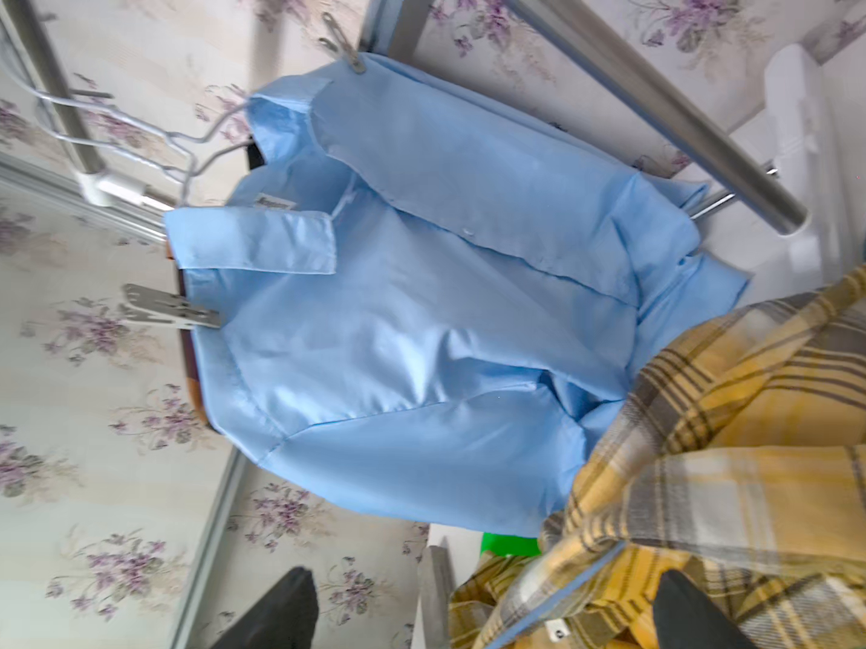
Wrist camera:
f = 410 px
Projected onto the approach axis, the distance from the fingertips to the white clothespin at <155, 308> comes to 7.5 in.
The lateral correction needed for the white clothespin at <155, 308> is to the left.
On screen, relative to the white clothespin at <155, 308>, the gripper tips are lower.
